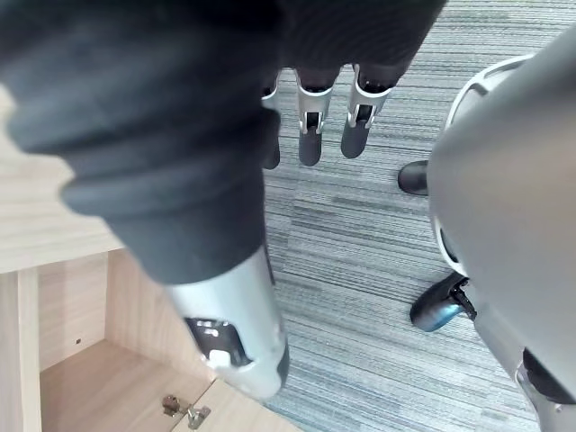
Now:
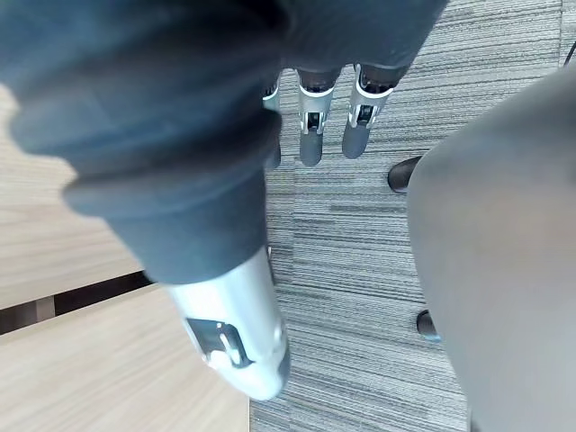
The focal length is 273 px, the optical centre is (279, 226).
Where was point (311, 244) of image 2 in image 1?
[308, 234]
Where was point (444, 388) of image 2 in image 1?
[419, 386]
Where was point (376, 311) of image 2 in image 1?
[364, 307]
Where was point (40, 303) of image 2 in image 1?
[22, 275]
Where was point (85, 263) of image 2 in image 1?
[78, 231]
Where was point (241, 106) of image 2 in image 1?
on the gripper
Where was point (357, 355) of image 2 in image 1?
[339, 348]
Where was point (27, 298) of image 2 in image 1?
[8, 266]
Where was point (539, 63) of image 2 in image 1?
hidden
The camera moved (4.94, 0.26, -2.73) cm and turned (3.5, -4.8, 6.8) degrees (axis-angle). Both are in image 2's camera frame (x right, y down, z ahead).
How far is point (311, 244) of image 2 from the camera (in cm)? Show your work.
Match in image 1: (308, 234)
Lens distortion: small
Without the rotation = (308, 234) rotated by (-3.5, 4.8, -6.8) degrees = (333, 246)
Shift in x = 333 - 311 = 22 px
Pixels from centre = 333 - 279 = 54 px
Depth = (focal length * move right - pixels from centre * move ahead) / shift = (273 * 4.94 - 54 * (-2.73)) / 22 = (1348.62 - (-147.42)) / 22 = 1496.04 / 22 = 68.0 cm
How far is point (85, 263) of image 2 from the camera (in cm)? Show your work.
Match in image 1: (78, 231)
Lens distortion: small
Without the rotation = (78, 231) rotated by (-3.5, 4.8, -6.8) degrees = (113, 268)
Shift in x = 113 - 85 = 28 px
Pixels from centre = 113 - 279 = -166 px
Depth = (focal length * move right - pixels from centre * move ahead) / shift = (273 * 4.94 - (-166) * (-2.73)) / 28 = (1348.62 - 453.18) / 28 = 895.44 / 28 = 32.0 cm
